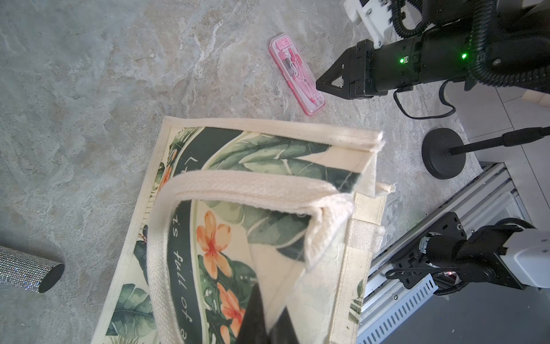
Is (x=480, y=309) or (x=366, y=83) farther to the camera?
(x=480, y=309)

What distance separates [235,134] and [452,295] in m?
0.618

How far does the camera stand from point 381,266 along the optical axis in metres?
0.416

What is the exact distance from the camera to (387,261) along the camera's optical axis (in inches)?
16.46

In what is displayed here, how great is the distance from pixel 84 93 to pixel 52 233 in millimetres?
210

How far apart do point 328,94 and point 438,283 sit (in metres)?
0.465

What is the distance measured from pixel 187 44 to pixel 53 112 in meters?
0.235

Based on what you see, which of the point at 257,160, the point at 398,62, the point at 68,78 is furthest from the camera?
the point at 68,78

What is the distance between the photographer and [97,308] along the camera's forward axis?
0.297m

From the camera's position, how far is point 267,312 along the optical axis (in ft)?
0.212

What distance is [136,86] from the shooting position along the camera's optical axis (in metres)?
0.329

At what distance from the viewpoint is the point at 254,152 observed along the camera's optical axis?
0.368 feet

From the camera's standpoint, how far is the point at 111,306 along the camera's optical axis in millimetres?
295

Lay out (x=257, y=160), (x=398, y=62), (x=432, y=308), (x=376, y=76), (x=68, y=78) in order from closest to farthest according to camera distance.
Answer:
(x=257, y=160) → (x=398, y=62) → (x=376, y=76) → (x=68, y=78) → (x=432, y=308)

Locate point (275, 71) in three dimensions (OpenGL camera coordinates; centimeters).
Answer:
(1.5, 20.4, -38.8)

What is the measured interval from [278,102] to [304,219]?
0.349 metres

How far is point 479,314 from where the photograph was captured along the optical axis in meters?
0.459

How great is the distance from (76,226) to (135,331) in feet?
0.576

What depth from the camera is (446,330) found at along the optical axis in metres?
0.434

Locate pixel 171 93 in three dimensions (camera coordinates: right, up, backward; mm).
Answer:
(-172, 142, -341)

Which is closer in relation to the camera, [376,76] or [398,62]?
[398,62]

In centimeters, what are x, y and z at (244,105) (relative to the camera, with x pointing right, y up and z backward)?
(-4.6, 13.3, -36.9)

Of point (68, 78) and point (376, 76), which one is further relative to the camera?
point (68, 78)
